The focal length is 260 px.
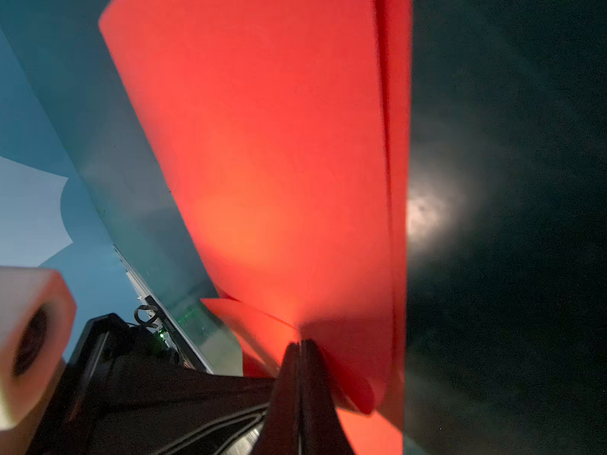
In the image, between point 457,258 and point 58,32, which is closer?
point 457,258

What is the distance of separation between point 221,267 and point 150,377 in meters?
0.058

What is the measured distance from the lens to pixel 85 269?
563mm

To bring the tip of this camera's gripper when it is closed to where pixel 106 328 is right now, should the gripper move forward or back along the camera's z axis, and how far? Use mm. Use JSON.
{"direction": "forward", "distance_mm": 49}

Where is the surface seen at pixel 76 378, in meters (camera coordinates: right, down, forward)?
(-0.106, 0.065, 0.120)

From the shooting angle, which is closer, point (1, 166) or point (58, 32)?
point (58, 32)

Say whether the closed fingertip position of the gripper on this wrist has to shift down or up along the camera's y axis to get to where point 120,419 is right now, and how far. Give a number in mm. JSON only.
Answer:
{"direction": "down", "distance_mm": 29}

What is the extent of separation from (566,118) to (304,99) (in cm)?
3.7

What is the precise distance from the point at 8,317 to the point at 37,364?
0.066ft

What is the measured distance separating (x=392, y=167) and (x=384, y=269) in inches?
0.85

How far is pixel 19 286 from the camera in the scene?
0.253 feet

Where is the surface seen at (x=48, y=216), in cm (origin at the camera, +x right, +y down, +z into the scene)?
(-49.8, -2.1, 48.2)

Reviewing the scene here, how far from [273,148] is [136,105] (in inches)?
2.97

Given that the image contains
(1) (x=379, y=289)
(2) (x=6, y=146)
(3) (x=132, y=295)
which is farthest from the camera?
(3) (x=132, y=295)

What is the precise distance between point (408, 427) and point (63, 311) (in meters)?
0.120

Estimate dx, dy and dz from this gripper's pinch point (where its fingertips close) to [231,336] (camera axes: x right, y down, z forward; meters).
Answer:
(-0.045, 0.023, 0.077)

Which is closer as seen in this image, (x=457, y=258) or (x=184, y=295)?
(x=457, y=258)

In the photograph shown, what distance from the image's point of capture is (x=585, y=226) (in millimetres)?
32

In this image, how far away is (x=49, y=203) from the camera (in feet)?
1.563

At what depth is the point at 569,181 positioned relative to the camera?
0.031 metres

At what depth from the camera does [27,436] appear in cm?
9.8

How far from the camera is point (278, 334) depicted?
0.363 ft

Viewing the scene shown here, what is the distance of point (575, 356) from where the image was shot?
3.9 centimetres

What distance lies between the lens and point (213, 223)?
0.103m

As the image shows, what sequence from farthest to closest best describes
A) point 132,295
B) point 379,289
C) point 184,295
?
point 132,295
point 184,295
point 379,289

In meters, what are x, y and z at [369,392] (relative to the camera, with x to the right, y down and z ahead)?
(0.020, 0.047, 0.082)

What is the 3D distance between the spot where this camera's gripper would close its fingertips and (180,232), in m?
0.097
